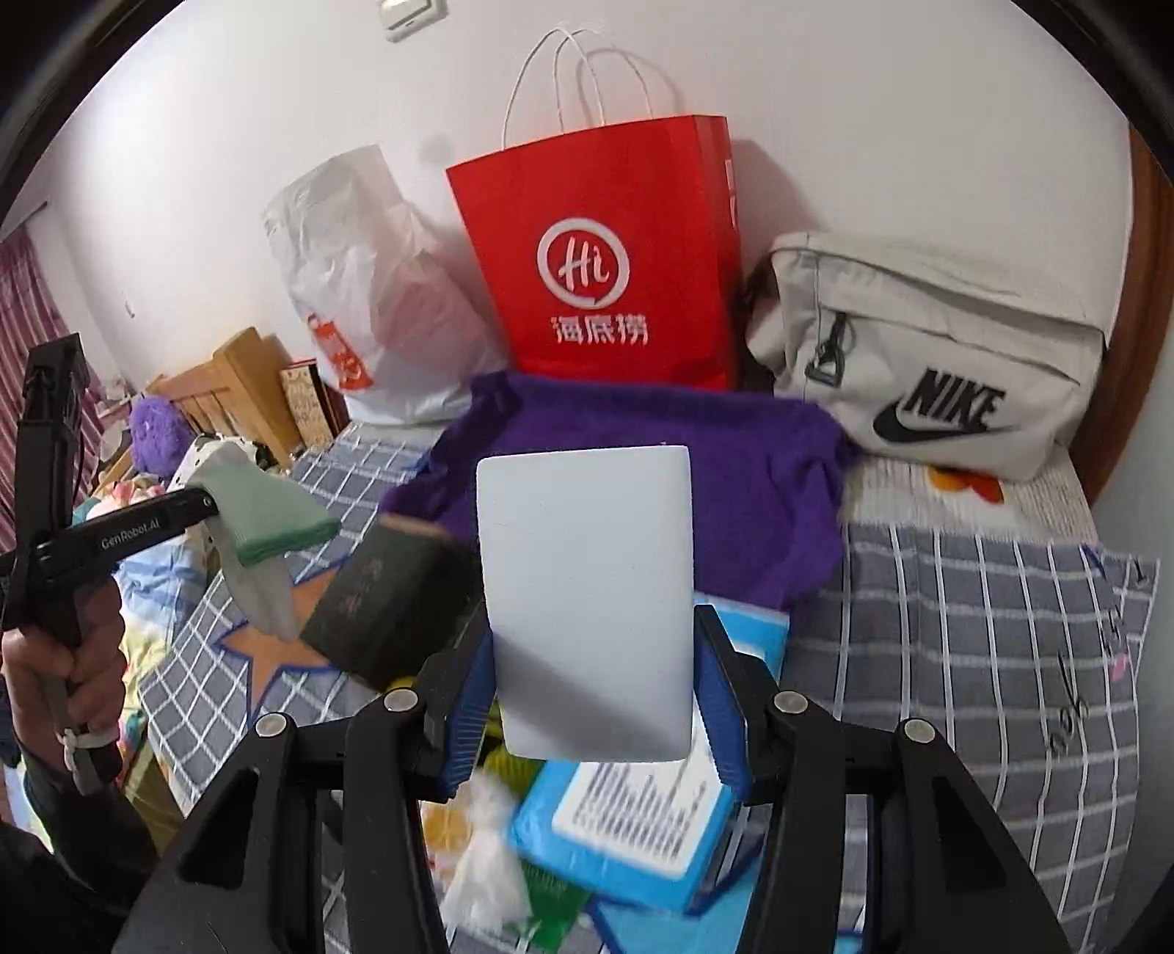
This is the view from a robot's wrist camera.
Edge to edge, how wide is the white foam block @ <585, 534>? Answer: 4.8 centimetres
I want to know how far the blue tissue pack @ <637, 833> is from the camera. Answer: 15.4 centimetres
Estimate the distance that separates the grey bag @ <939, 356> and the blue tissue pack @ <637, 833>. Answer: 36.5 centimetres
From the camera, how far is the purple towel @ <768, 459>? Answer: 34.9 centimetres
